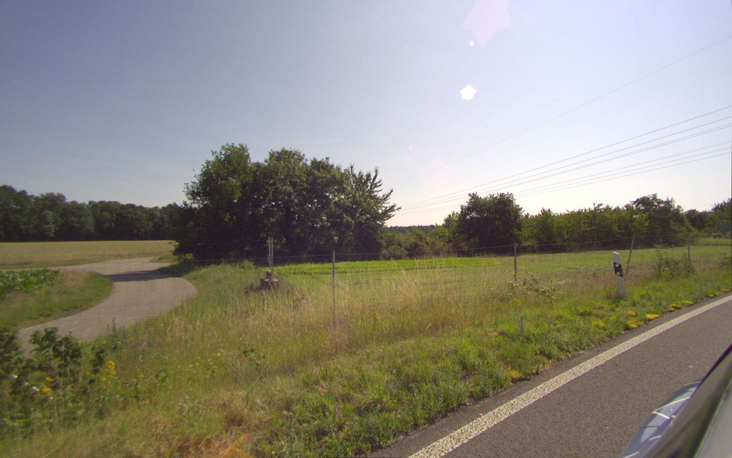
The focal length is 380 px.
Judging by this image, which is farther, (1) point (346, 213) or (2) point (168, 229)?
(1) point (346, 213)

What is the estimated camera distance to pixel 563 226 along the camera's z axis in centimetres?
4975

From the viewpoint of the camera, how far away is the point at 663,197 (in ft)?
188

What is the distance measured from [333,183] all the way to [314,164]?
359 cm

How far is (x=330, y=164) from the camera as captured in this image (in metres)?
32.0

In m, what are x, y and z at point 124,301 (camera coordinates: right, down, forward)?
(-8.86, 2.76, 14.18)

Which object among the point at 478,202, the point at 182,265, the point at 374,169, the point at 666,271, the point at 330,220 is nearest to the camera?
the point at 666,271

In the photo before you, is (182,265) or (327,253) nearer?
(182,265)

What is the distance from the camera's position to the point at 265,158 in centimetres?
2896

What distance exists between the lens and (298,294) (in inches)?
617

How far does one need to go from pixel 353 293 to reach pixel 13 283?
12729mm

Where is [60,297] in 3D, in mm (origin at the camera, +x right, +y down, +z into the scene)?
(-11083, 2593, 13932)

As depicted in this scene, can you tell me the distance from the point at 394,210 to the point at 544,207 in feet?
79.6

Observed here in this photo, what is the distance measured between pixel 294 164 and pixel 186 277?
12257 mm

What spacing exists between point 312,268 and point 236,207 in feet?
23.6

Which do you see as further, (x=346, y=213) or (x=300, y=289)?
(x=346, y=213)

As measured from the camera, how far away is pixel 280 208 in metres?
28.6

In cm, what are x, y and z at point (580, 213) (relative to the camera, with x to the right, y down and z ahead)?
(3062, -156, 5271)

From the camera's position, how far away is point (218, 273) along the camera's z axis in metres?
20.0

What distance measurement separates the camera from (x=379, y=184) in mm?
37009

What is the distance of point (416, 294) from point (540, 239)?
121 ft

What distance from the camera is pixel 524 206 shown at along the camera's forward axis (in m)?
44.8

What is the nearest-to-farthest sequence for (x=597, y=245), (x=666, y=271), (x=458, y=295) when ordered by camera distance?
1. (x=666, y=271)
2. (x=458, y=295)
3. (x=597, y=245)
